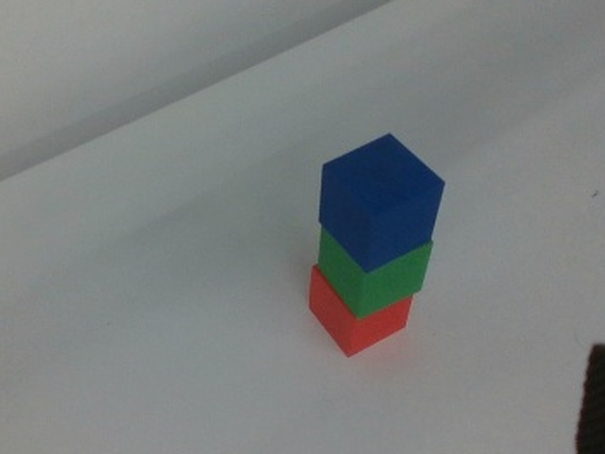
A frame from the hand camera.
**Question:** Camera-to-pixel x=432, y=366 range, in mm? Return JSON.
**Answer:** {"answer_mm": 521}

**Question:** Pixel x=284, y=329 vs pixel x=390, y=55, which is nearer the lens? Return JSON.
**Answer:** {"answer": "pixel x=284, y=329"}

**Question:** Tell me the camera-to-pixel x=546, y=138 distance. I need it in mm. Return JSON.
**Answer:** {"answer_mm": 659}

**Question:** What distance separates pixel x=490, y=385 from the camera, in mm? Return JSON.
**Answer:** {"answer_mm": 513}

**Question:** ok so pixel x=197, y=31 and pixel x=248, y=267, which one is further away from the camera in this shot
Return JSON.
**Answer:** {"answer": "pixel x=197, y=31"}

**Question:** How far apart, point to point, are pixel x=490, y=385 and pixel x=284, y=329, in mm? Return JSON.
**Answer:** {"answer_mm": 141}

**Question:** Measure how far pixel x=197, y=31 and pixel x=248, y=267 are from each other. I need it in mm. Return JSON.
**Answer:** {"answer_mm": 282}

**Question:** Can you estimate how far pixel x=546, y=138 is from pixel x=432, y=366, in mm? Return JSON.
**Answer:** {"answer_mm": 246}

